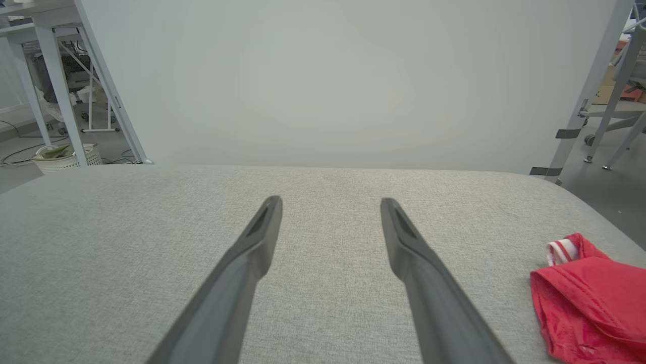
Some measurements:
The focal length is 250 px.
measured depth of point (421, 261) (mm): 75
dist point (421, 261) to point (219, 280) (mm): 59
deeper of point (508, 105) and point (209, 222): point (508, 105)
depth reading for point (522, 340) (mm): 186
sensor-to-point (348, 290) distance (mm): 230
range point (209, 222) to point (508, 105) (mm): 619
nearest pick (point (535, 182), point (219, 280)): point (219, 280)
3D distance between point (535, 182) and point (348, 290) (mm): 396
